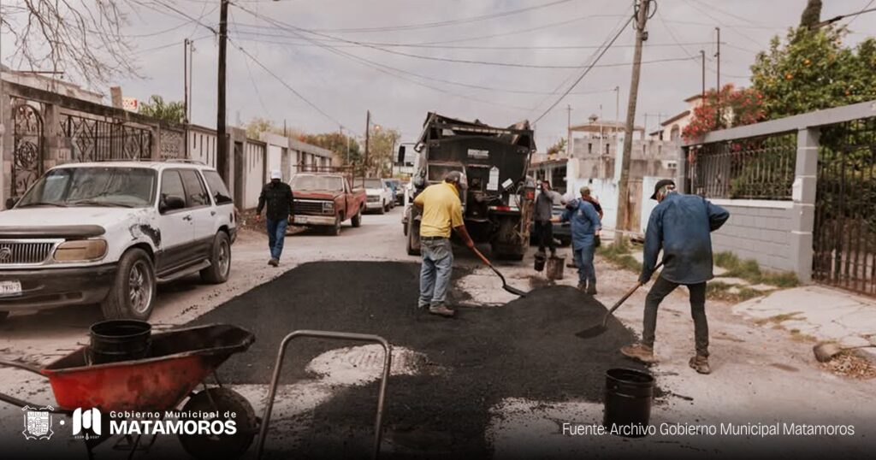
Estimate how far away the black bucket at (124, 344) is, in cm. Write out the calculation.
Edge pixels: (89, 343), (151, 338)
Real size ≈ 35.1 cm
Size in pixels = √((151 − 89)² + (343 − 338)²) = 62 px
Focal length ≈ 650 px
Distance = focal length × real size ÷ size in pixels = 650 × 35.1 ÷ 62 = 368.0 cm
